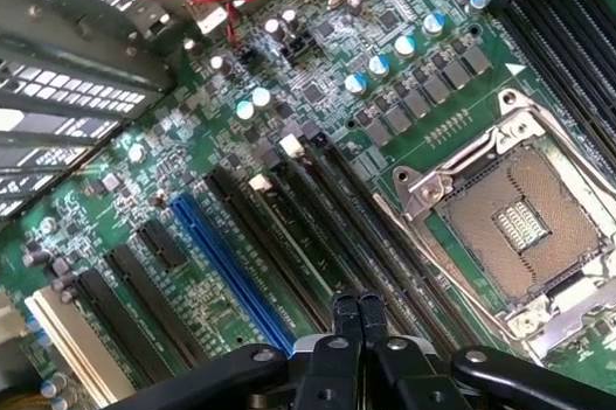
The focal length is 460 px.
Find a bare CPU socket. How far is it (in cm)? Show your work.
Position in the image: (528, 233)
Edges: (483, 170), (558, 277)
Size in the image = √((558 − 483)² + (277 − 170)²) = 131 px
Physical size ≈ 5.6 cm
Depth = focal length × physical size / size in the image = 460 × 5.6 / 131 = 19.7 cm
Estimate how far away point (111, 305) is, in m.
0.21
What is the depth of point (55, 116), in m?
0.17
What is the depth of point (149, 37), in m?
0.19
